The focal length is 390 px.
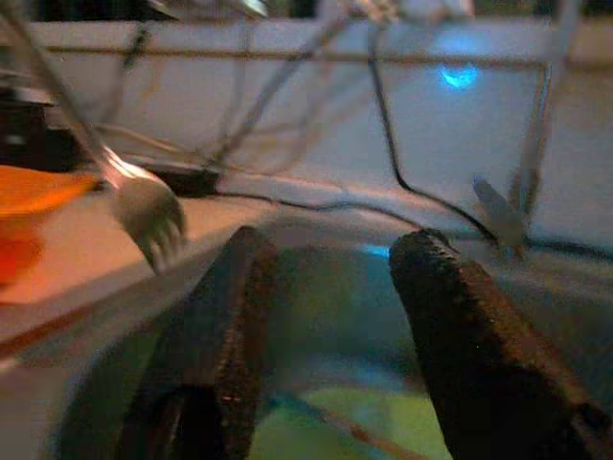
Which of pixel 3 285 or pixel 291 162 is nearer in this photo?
pixel 3 285

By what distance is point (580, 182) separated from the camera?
0.406 metres

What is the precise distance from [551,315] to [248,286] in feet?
1.247

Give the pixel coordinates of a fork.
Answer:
[144, 206]

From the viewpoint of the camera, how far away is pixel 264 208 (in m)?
0.512

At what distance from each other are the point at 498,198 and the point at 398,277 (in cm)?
31.5

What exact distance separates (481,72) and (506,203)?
0.500 feet

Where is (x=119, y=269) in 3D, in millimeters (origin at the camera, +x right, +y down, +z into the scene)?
(-147, 34, 303)

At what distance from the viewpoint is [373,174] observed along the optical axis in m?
0.489

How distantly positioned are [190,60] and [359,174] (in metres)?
0.293

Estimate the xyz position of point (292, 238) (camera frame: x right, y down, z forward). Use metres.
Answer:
(-0.014, 0.013, 0.419)

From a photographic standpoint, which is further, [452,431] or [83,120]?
[83,120]

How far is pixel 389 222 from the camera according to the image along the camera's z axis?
475 millimetres

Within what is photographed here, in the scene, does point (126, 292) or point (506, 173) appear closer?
point (126, 292)

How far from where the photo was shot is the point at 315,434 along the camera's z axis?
0.350 m

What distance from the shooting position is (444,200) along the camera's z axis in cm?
45.0

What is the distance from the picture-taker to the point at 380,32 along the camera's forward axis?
0.427 metres

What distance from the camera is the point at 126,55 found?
596 mm
